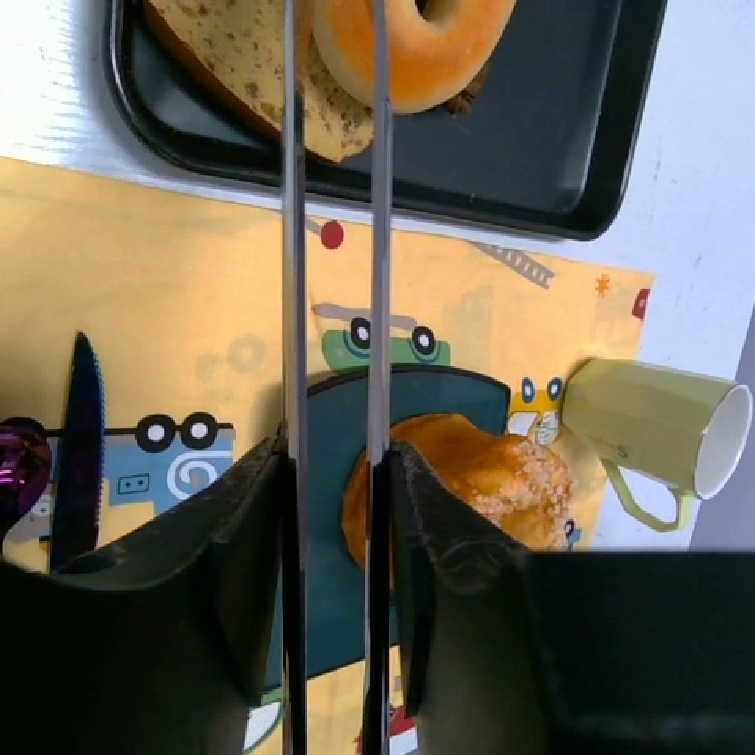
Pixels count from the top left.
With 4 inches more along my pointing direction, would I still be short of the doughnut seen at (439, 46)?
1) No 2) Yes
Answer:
2
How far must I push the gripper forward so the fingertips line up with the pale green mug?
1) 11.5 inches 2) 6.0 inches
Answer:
2
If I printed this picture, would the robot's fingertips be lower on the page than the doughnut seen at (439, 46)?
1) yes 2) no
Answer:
1
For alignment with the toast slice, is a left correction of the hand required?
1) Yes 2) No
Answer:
1
